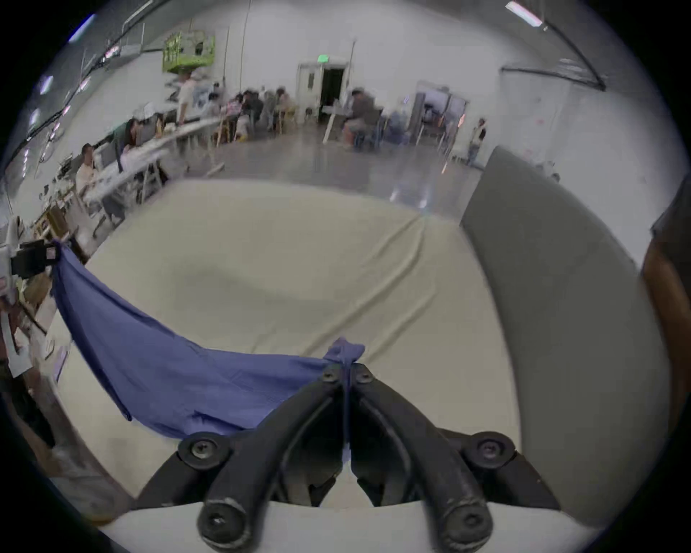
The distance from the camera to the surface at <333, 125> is 325 cm.
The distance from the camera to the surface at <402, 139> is 454 cm.
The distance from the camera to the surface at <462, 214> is 239 cm.
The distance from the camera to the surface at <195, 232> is 70 cm.
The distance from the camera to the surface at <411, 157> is 396 cm.
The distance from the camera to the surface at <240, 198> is 90 cm.
